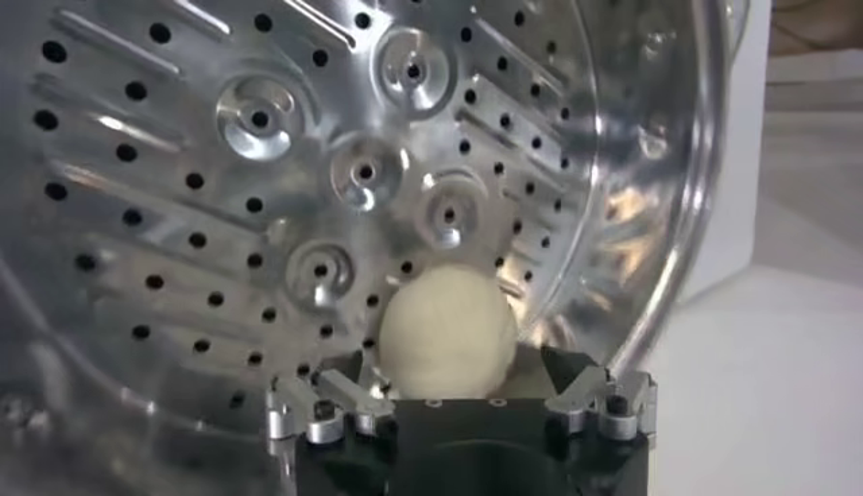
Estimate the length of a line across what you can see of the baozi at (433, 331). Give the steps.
Actual size ≈ 7.8 cm
Edge pixels: (379, 331), (517, 331)
Size in pixels = 517 - 379 = 138 px
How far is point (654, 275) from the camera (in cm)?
22.9
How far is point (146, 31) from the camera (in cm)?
15.8
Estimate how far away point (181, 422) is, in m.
0.200
